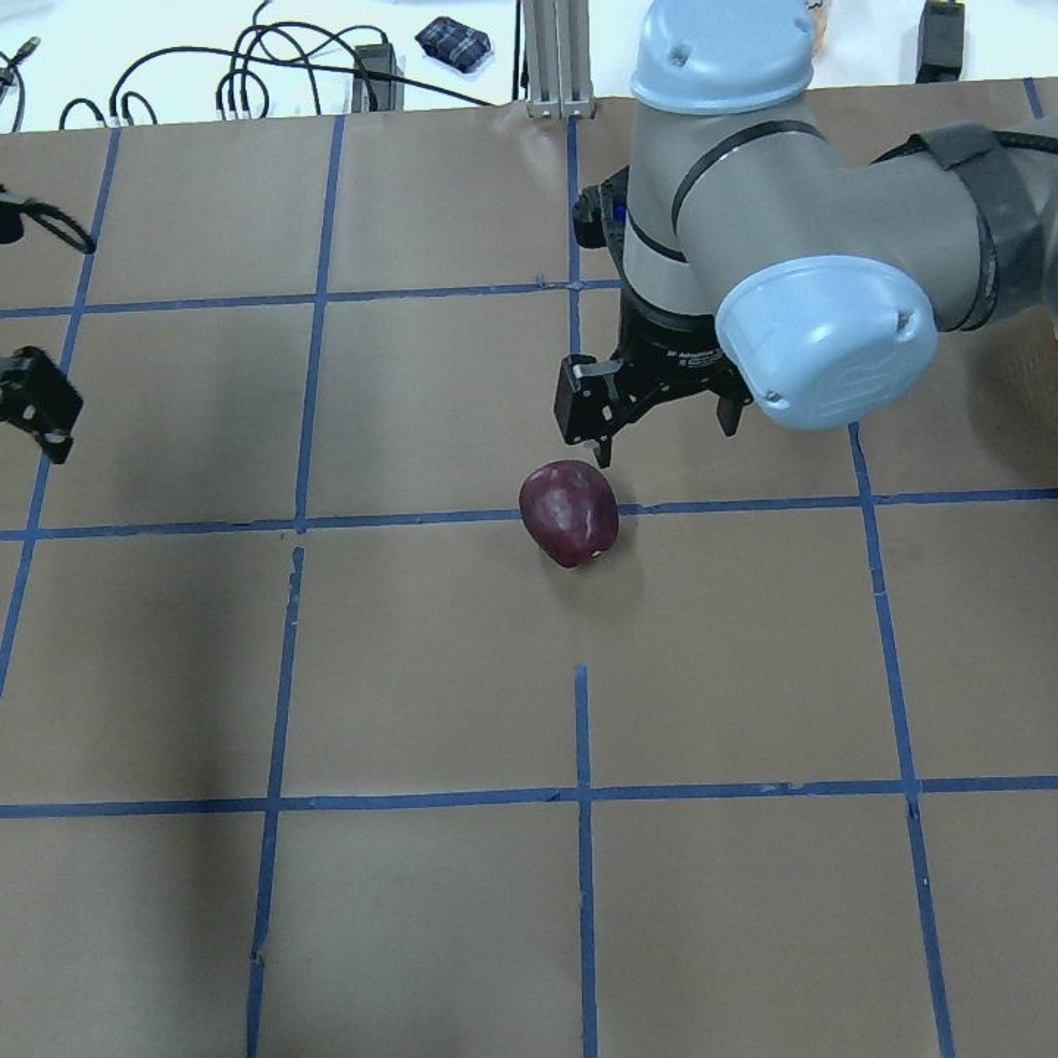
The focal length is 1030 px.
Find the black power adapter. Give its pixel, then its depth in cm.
(378, 81), 117.2 cm
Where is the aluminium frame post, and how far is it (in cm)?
(556, 33), 97.7 cm
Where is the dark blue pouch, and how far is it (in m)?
(456, 46), 1.209 m
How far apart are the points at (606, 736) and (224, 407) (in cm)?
46.5
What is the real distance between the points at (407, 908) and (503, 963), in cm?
8.1
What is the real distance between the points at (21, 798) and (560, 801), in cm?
42.4
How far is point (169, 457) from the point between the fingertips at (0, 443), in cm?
22.9
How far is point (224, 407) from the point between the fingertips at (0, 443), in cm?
25.6
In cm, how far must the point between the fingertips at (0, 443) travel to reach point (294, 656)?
27.2
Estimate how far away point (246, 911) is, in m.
0.763
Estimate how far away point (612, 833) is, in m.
0.772
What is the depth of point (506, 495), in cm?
89.1
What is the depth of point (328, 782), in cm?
79.9
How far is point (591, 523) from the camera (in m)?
0.810
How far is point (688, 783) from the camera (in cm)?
78.3
